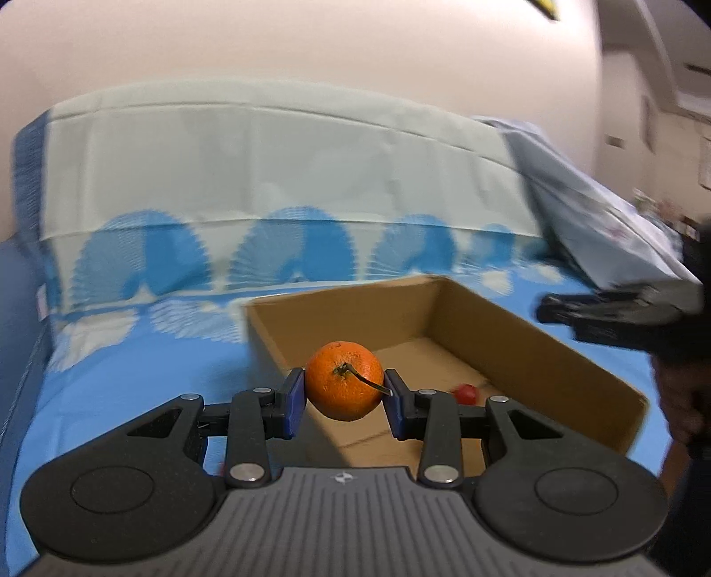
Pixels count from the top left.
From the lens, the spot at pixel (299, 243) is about 25.0 inches away.
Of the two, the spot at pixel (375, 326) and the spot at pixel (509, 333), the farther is the spot at pixel (375, 326).
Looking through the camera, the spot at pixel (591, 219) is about 32.6 inches away.
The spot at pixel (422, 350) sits 18.6 inches from the camera.
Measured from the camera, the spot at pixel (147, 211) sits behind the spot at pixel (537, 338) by 5.3 inches.
